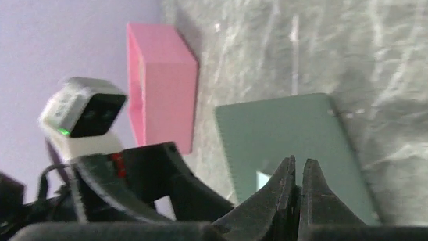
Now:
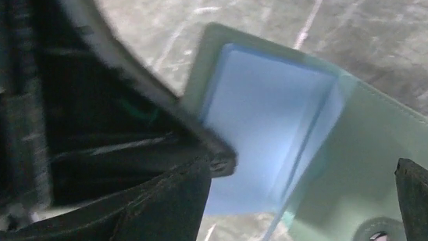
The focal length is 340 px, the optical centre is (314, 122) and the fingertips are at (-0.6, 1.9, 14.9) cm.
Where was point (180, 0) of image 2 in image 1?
[233, 93]
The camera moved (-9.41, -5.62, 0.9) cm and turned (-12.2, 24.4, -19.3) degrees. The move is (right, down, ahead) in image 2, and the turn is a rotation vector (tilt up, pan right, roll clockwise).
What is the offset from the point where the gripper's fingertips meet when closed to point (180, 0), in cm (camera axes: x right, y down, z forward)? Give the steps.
In image 1: (233, 93)
Lens distortion: small
With the camera's turn undone = (233, 93) rotated by (12.2, -24.4, 19.3) degrees = (77, -60)
Parallax in x = 77 - 180 = -103 px
Pixels from centre = 77 - 314 = -237 px
Depth = (focal length · move right - pixels from centre · move ahead) / parallax = (340 · (-9.41) - (-237) · 0.9) / (-103) = (-3199.4 - (-213.3)) / (-103) = -2986.1 / (-103) = 29.0 cm
Right of the camera = (x - centre x) · depth / focal length = (180 - 314) · 29.0 / 340 = -11.4 cm
Down from the camera = (y - centre y) · depth / focal length = (0 - 122) · 29.0 / 340 = -10.4 cm
From the fingertips = (right, down, depth) - fingertips = (-11.4, -10.4, 29.0) - (-0.6, 1.9, 14.9) = (-10.8, -12.3, 14.1) cm
Between the fingers? no
